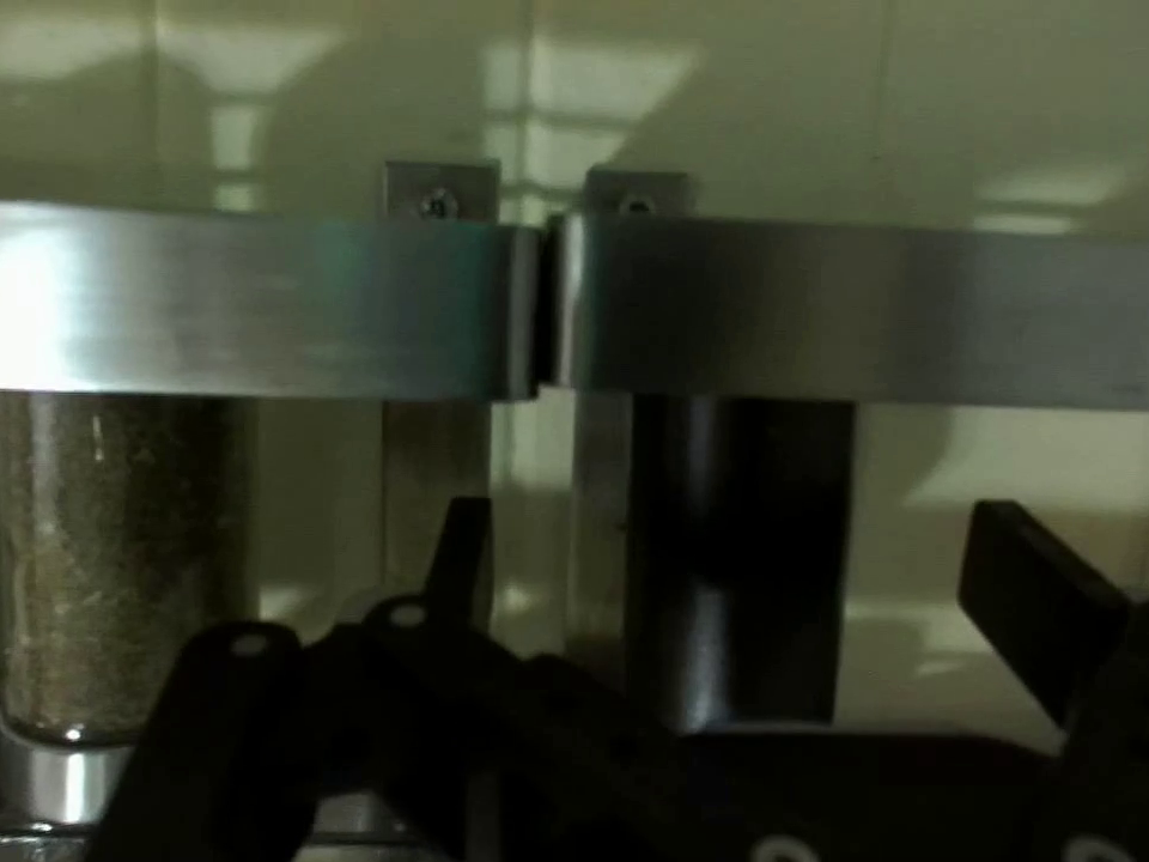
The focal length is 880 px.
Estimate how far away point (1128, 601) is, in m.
0.13
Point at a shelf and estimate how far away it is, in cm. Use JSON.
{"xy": [864, 313], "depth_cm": 12.7}
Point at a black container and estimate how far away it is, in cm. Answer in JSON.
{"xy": [740, 575], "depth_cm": 15.1}
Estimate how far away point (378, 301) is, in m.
0.12
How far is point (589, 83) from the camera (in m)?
0.20
